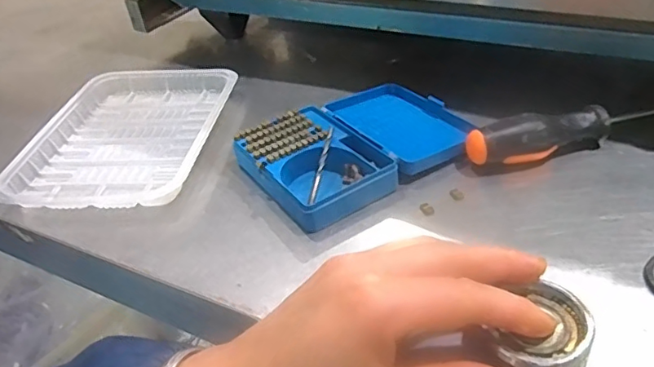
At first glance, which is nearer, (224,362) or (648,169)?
(224,362)

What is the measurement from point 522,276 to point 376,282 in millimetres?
78

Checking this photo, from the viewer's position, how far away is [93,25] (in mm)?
720

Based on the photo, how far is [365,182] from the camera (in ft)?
1.082

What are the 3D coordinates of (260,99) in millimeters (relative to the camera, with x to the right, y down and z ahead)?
(-59, -74, 489)

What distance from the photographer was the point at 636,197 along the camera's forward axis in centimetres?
32.7

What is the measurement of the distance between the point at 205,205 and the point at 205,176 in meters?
0.033

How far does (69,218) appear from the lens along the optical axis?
374 mm

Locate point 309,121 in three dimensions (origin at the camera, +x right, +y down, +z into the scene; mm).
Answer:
(-12, -44, 387)

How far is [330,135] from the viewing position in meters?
0.369

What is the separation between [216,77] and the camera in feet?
1.593

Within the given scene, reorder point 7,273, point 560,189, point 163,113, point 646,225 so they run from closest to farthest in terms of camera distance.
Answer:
point 646,225 < point 560,189 < point 163,113 < point 7,273

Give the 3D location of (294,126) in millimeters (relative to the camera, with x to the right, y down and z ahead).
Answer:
(-22, -40, 383)

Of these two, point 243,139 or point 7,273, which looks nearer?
point 243,139

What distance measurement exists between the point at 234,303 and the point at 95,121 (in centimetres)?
25.6

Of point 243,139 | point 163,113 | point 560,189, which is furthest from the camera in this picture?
point 163,113

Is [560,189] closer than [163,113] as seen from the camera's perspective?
Yes

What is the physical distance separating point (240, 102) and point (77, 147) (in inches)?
5.37

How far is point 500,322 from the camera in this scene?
222 millimetres

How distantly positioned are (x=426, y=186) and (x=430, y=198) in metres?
0.013

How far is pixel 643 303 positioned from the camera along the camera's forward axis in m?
0.264

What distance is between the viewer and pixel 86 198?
38.1cm

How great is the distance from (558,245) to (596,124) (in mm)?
110
